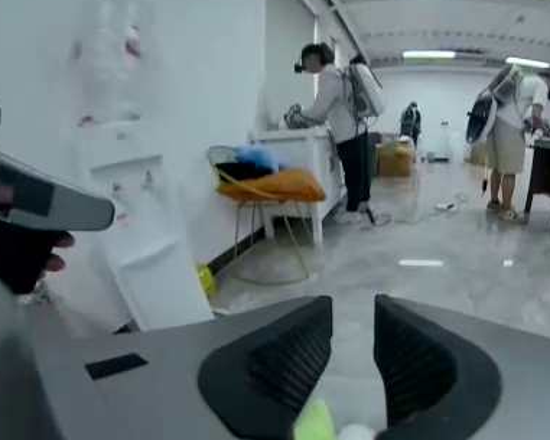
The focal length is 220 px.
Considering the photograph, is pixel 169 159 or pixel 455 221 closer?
pixel 169 159

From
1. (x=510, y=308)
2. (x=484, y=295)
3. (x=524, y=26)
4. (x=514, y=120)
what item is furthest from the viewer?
(x=524, y=26)

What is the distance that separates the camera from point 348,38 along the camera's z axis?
10.680ft

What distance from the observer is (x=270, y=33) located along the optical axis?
5.663 ft

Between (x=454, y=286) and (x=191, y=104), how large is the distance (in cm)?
170.0

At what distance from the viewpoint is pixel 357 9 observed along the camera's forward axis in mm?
2477

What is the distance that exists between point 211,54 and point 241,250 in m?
1.283

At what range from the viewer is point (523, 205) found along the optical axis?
54.14 inches

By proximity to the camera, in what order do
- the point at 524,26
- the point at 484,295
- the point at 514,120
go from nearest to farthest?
1. the point at 484,295
2. the point at 514,120
3. the point at 524,26

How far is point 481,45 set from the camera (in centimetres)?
223.1

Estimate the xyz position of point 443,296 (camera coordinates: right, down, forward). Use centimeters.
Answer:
(77.7, 40.9, 83.4)

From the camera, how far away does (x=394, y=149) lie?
293.0cm

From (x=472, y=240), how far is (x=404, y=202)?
1016 millimetres

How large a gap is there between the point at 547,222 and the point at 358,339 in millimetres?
2090

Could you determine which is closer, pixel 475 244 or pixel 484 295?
pixel 484 295

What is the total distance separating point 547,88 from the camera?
638 millimetres

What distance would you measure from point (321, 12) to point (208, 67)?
8.384 ft

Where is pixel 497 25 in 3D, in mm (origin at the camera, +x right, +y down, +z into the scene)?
(3612, -3491, 1563)

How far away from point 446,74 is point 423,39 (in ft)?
3.347

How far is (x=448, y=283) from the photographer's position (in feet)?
2.945

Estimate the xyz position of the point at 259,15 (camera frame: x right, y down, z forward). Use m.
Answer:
(-0.253, -1.553, 1.338)

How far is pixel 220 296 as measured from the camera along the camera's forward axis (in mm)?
1236

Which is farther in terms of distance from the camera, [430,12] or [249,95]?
[430,12]
